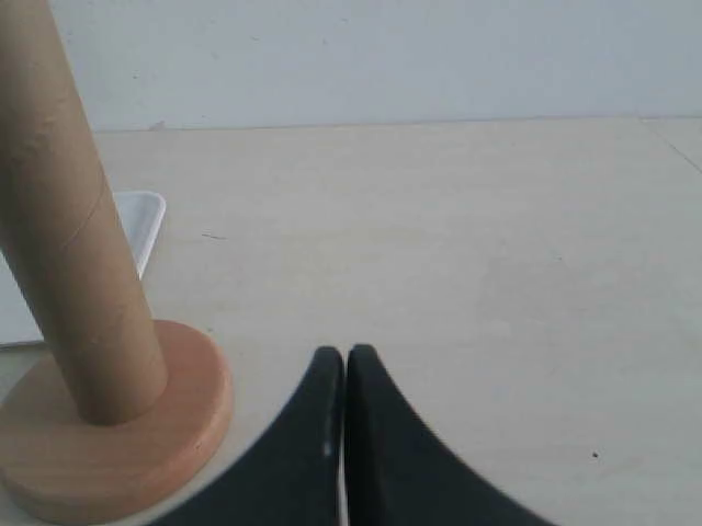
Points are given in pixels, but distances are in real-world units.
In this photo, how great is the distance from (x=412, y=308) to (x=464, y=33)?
360 millimetres

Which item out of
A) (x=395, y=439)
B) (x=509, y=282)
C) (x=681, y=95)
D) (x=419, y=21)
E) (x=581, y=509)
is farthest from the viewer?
(x=681, y=95)

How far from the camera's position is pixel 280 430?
0.268 ft

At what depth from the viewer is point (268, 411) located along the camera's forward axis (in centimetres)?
31.9

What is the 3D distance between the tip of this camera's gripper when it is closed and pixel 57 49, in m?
0.175

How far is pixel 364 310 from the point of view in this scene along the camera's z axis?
388 mm

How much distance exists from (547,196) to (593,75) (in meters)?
0.216

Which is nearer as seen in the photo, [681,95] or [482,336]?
[482,336]

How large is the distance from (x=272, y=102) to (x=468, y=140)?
236mm

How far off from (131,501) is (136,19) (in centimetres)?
51.0

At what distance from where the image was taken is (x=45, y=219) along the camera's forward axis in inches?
8.76

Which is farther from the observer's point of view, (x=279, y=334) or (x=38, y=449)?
(x=279, y=334)

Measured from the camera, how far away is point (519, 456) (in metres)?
0.290

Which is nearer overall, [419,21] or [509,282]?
[509,282]

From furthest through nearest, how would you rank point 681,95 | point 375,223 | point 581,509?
point 681,95 → point 375,223 → point 581,509

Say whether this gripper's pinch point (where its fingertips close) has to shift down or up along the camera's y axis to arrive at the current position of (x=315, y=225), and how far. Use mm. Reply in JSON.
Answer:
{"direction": "up", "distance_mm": 44}

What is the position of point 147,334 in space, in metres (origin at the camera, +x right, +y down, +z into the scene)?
(-0.107, 0.051, 0.289)

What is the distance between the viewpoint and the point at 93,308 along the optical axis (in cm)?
25.3

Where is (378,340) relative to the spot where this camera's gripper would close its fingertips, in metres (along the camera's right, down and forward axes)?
(0.020, 0.036, 0.243)

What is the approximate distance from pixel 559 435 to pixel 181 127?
1.797ft

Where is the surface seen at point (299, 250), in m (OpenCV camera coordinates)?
(-0.042, 0.009, 0.452)

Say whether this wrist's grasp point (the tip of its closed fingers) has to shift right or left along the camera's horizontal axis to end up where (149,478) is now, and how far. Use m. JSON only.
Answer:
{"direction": "left", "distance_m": 0.098}

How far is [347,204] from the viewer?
0.512 meters

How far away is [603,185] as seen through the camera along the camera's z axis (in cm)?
52.1

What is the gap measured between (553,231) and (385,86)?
0.281 m

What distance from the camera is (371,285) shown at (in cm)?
41.1

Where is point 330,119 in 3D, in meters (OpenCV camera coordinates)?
(-0.023, -0.146, 0.662)
